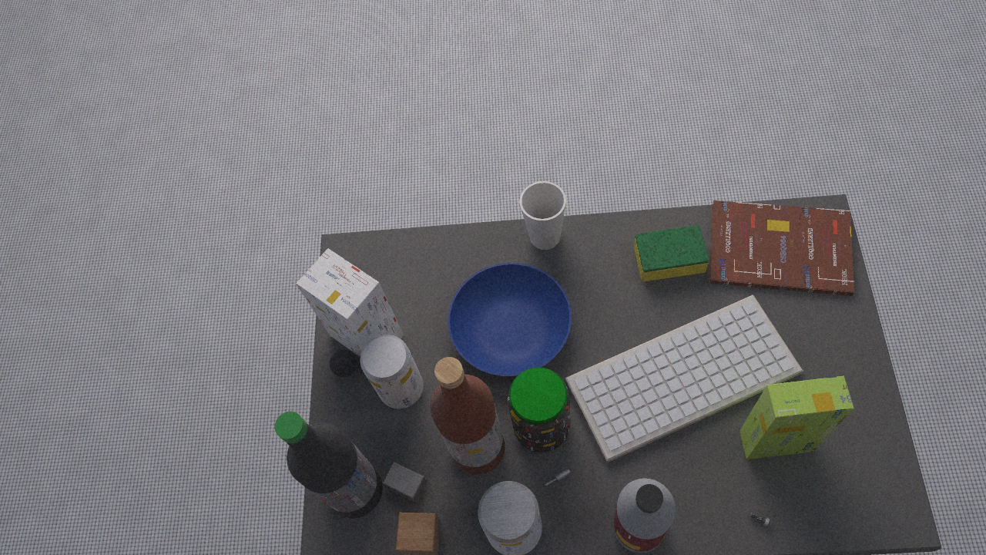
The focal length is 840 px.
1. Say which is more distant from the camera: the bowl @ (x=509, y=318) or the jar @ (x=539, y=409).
The bowl.
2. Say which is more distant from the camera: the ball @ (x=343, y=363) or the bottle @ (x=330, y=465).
The ball.
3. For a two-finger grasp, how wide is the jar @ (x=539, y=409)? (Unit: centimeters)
7.5 centimeters.
